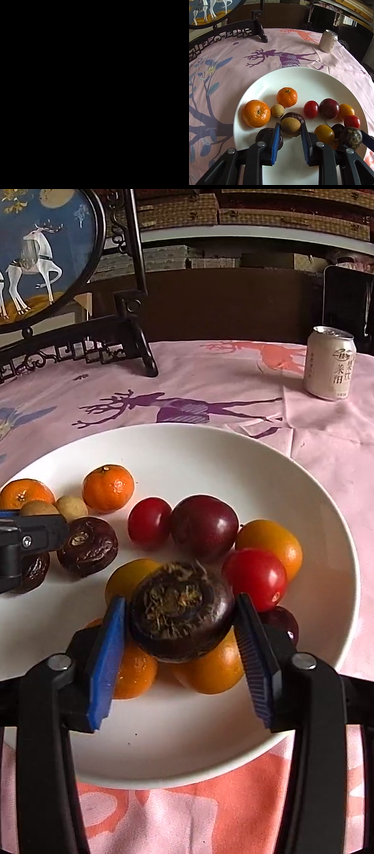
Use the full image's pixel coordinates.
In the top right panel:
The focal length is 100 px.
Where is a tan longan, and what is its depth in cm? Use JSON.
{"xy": [291, 129], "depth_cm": 11.5}
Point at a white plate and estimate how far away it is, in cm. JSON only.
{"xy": [306, 81], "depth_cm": 22.1}
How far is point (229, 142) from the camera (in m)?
0.140
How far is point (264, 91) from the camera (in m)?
0.186
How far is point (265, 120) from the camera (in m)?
0.145
